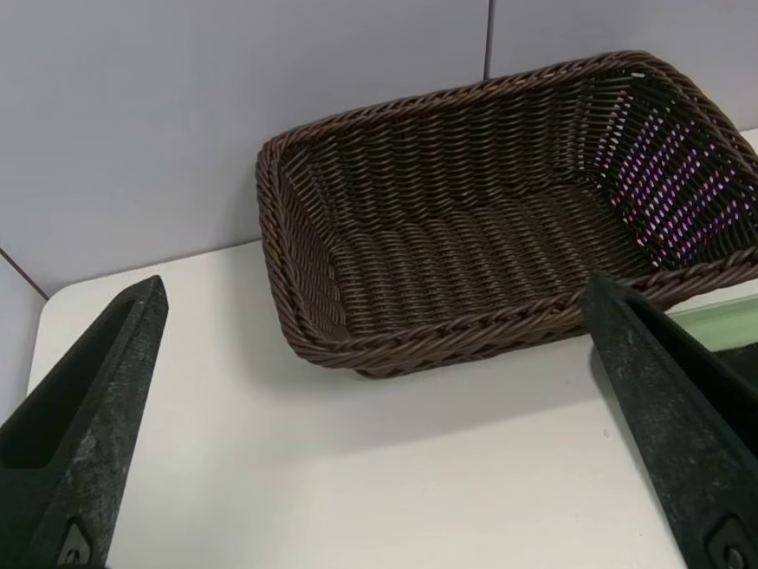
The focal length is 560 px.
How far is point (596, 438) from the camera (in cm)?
35.4
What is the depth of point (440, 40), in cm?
37.6
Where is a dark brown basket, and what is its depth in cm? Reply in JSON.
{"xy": [455, 198], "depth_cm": 45.8}
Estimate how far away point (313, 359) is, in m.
0.309
